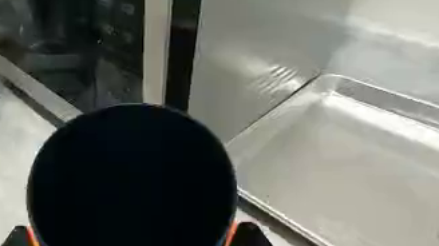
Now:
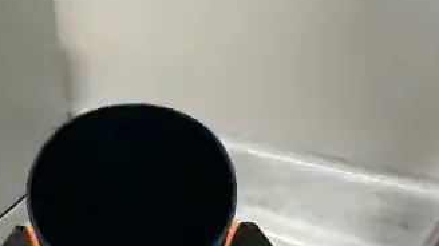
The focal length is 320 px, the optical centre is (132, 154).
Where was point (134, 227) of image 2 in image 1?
moved
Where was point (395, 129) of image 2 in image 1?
out of view
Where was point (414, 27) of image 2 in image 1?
out of view
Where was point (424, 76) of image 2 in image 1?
out of view
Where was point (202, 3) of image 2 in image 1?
out of view
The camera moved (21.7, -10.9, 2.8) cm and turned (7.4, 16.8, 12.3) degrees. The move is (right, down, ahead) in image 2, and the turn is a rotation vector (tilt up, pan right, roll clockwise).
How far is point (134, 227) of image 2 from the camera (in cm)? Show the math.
Same point in image 1: it moved, so can't triangulate
Estimated depth ~ 19.3 cm
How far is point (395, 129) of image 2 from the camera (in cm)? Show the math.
Same point in image 1: out of view, so can't triangulate
Estimated depth ~ 37.2 cm
